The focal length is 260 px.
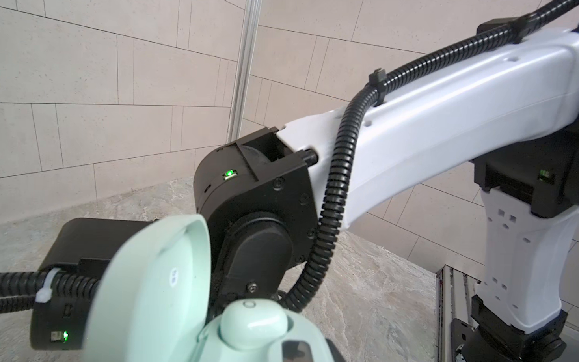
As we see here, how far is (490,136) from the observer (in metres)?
0.180

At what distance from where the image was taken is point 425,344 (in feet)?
1.502

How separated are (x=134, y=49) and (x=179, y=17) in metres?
0.138

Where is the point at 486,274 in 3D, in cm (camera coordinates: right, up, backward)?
(24.5, -11.2, -35.5)

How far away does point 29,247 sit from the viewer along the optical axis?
0.393 m

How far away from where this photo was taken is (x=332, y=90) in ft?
2.549

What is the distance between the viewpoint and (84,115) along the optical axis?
0.517 metres

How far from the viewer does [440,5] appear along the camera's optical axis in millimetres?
644

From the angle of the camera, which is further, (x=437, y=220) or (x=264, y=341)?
(x=437, y=220)

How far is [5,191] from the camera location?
43.2 centimetres

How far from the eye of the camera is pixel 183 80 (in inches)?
27.63

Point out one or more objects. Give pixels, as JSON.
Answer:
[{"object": "lid", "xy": [148, 319]}]

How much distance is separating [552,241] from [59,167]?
76.1 centimetres

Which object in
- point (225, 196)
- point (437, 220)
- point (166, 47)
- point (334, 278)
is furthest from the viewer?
point (437, 220)

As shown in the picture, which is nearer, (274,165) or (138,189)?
(274,165)

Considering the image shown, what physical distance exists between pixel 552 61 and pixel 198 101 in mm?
747

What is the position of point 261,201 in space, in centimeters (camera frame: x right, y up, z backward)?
(-1.4, -1.0, -12.5)

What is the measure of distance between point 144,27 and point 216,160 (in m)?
0.587
